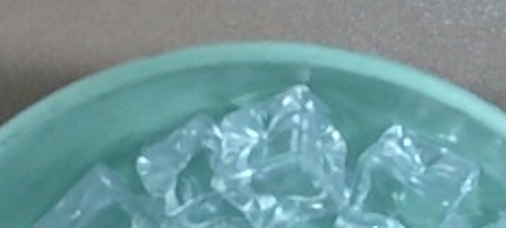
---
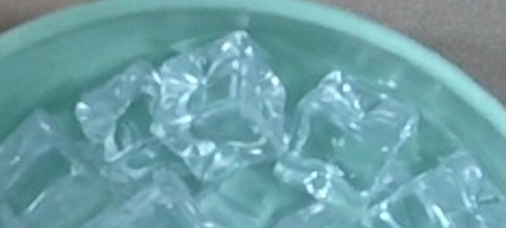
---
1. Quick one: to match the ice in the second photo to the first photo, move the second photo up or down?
down
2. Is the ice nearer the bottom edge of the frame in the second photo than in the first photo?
no
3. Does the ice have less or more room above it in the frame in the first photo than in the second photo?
more
